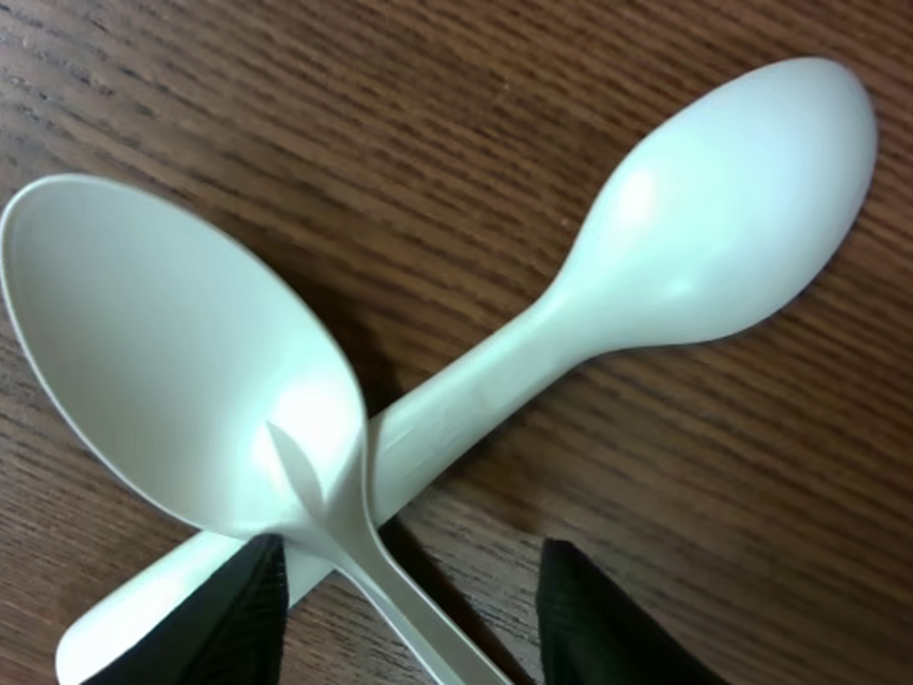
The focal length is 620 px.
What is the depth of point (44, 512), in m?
0.104
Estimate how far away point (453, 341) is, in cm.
10.0
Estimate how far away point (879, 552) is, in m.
0.109
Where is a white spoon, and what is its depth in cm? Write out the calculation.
Pixel: (194, 371)
Opposite edges: (182, 518), (343, 357)
Size in the image = √((343 - 182)² + (518 - 357)²) = 228 px
True size ≈ 3.6 cm
Distance = focal length × true size / size in the image = 620 × 3.6 / 228 = 9.8 cm
